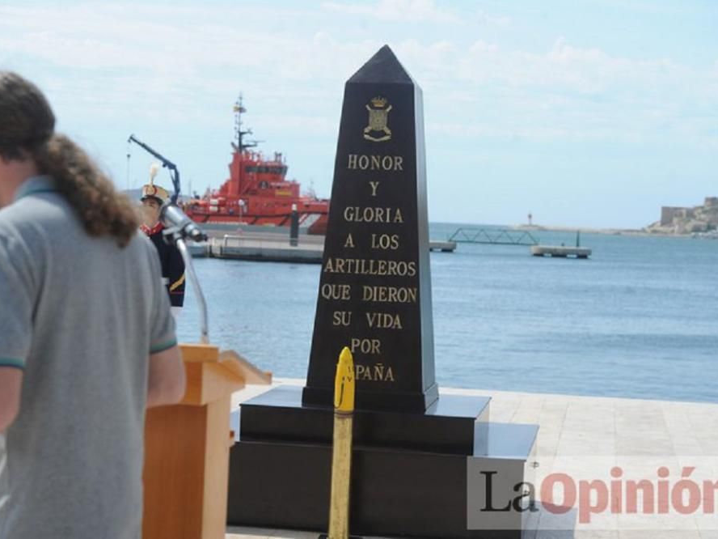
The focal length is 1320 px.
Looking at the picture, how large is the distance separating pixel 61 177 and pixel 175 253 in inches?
232

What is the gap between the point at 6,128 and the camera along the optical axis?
2.29m

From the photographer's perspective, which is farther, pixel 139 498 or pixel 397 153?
pixel 397 153

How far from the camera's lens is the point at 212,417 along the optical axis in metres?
3.54

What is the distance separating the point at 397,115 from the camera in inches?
247

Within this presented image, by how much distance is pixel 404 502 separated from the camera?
603 cm

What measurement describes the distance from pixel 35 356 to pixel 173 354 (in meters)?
0.37

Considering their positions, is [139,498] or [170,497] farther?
[170,497]

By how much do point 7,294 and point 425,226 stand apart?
4371 mm

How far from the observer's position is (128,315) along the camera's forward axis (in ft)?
7.78

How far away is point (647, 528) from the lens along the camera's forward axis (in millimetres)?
6358

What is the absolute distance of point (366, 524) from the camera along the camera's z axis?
19.9 feet

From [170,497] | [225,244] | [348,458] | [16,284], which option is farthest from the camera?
[225,244]

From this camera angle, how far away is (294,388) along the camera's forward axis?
6.97 meters

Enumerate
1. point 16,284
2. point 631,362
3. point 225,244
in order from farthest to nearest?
point 225,244 > point 631,362 > point 16,284

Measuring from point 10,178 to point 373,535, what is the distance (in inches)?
158

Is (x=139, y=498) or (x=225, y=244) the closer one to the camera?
(x=139, y=498)

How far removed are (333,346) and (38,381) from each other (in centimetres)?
409

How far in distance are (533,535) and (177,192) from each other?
228 centimetres

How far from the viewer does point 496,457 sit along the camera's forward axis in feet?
19.4

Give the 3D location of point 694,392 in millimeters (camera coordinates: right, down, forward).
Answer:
(5993, 2190, 23592)

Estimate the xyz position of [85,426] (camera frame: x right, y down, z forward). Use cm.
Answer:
(-48, 27, 230)

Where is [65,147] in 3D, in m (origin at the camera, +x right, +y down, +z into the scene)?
(-0.53, -0.22, 2.36)
